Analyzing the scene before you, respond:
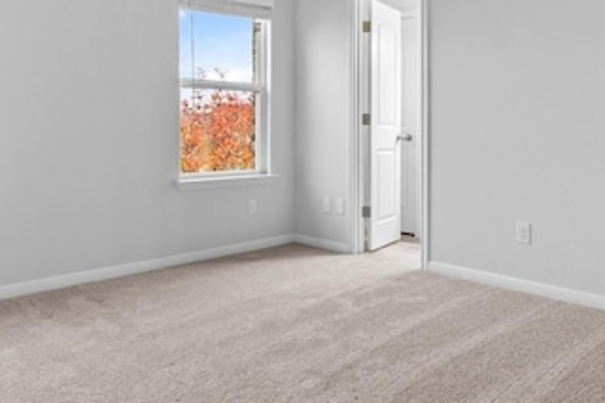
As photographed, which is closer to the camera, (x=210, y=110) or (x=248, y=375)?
(x=248, y=375)

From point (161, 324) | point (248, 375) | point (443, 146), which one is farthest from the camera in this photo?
point (443, 146)

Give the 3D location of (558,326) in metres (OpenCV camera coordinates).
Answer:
(1.27, 0.60, 3.09)

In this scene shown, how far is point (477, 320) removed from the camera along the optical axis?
10.4 feet

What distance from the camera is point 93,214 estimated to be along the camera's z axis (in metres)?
3.76

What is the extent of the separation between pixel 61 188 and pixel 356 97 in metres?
2.19

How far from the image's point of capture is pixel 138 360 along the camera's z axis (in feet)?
8.68

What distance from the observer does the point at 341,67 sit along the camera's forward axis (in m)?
4.50

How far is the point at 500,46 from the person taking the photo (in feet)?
11.7

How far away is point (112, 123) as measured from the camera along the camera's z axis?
3754mm

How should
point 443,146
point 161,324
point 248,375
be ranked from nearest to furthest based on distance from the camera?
point 248,375 < point 161,324 < point 443,146

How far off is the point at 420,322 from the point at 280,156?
2114 mm

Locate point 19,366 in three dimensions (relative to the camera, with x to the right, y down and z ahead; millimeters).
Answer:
(-1195, 679, 2579)

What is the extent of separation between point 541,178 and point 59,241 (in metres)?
2.92

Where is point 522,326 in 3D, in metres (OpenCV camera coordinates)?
(1.10, 0.60, 3.09)

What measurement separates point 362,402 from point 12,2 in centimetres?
281

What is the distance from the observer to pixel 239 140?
15.2ft

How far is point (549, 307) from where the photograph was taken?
3.38m

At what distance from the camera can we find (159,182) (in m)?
4.06

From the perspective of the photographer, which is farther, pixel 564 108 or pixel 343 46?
pixel 343 46

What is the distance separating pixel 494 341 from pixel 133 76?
266cm

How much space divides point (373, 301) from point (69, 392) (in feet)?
5.65

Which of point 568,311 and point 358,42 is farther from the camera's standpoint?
point 358,42
